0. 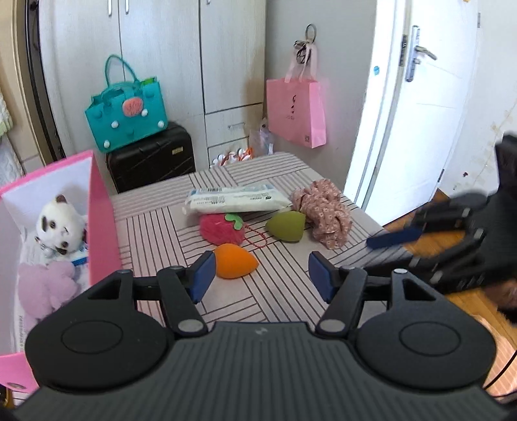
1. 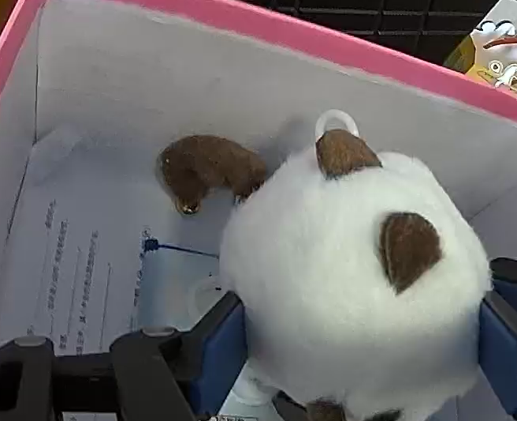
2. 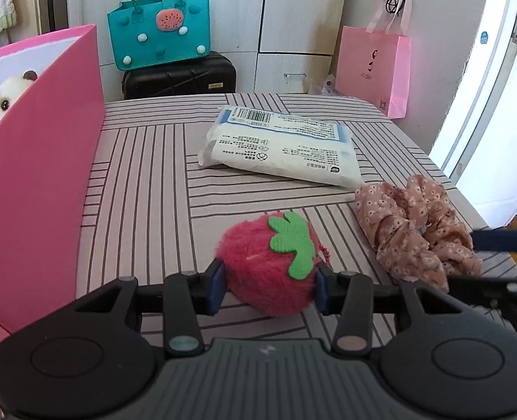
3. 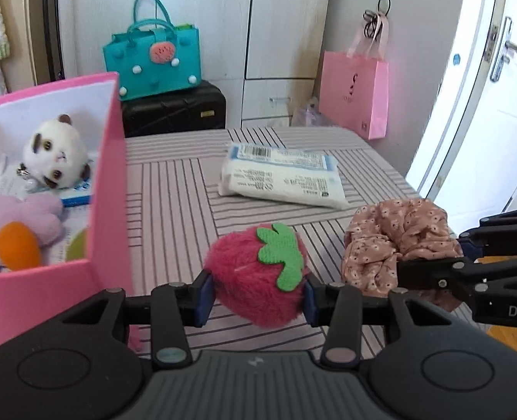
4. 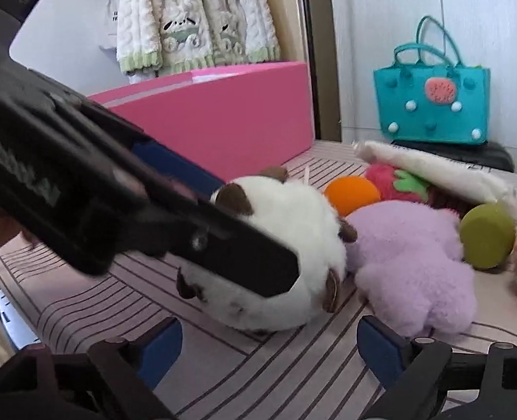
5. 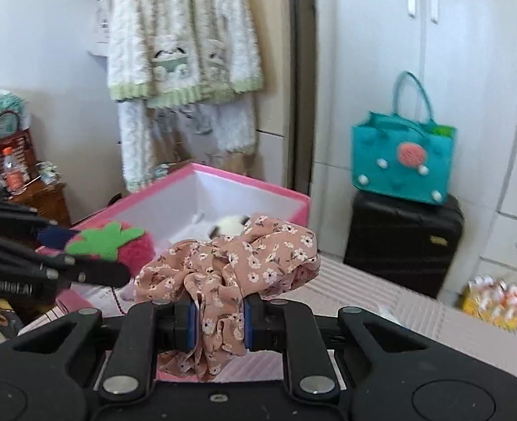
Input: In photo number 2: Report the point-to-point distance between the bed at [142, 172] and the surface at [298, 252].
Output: Straight line: 6.2 inches.
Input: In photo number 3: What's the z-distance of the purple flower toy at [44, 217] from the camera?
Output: I'd estimate 7.8 inches.
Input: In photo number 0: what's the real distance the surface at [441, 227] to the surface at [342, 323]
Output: Just about 7.2 inches.
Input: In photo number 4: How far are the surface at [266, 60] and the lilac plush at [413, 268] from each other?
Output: Close to 44.3 inches.
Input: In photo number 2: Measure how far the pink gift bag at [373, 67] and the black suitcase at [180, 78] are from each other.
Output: 22.7 inches or so.
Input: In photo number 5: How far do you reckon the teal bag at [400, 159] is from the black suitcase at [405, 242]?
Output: They're about 9.3 inches apart.
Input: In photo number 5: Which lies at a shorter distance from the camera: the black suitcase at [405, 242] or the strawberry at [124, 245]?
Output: Pretty sure it's the strawberry.
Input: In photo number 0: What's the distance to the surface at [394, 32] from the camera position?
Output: Close to 21.2 inches.
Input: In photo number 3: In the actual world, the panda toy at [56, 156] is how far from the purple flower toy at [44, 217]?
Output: 2.3 inches
